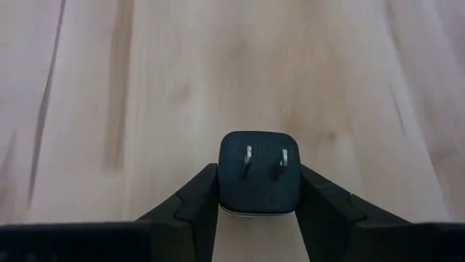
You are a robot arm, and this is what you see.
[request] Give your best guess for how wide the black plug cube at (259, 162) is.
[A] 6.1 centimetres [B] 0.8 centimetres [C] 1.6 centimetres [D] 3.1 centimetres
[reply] [D]
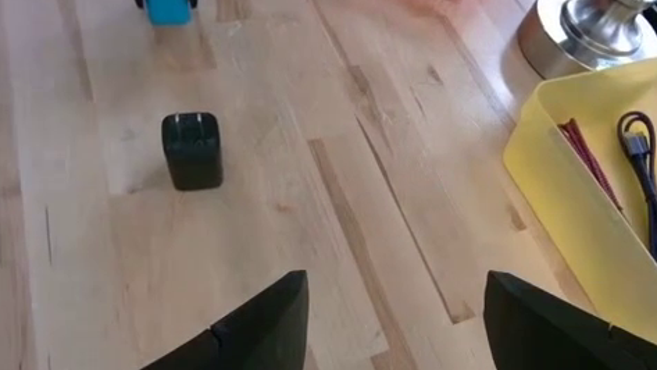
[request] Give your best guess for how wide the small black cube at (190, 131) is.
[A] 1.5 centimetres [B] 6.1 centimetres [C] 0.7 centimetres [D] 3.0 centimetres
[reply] [D]
